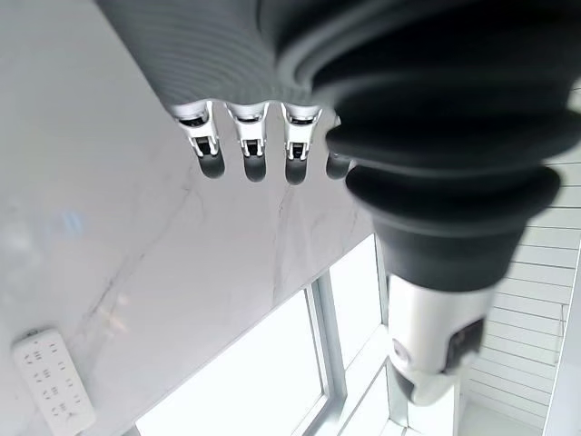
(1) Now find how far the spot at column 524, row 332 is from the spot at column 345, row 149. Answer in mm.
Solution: 2433mm
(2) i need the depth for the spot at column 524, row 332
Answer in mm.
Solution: 1873mm
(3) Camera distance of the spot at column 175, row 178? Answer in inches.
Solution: 26.0in
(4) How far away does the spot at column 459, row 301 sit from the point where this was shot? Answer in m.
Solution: 0.073m
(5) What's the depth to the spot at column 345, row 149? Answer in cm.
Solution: 6.8cm
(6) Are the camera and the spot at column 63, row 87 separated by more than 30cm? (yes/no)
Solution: yes
